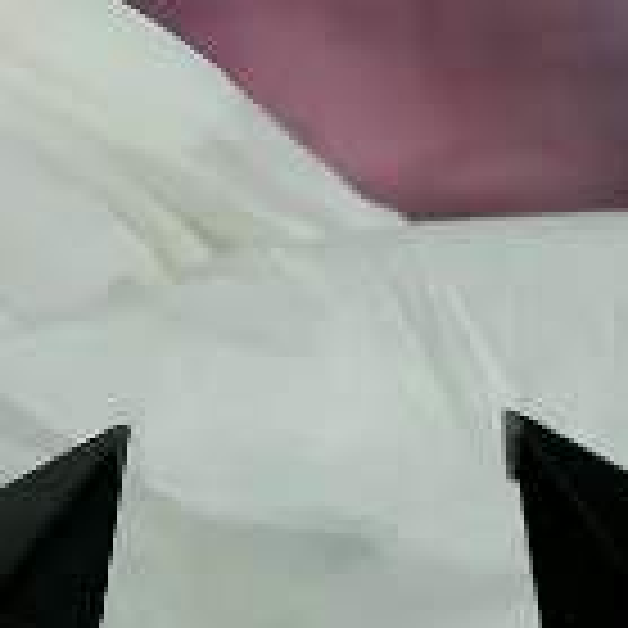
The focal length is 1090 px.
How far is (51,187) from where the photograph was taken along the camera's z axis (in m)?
0.299

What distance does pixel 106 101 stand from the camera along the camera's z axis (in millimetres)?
305

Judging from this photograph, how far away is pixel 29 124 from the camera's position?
29.5 cm

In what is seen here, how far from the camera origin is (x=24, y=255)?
0.985 ft

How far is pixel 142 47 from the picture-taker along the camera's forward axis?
0.310 metres
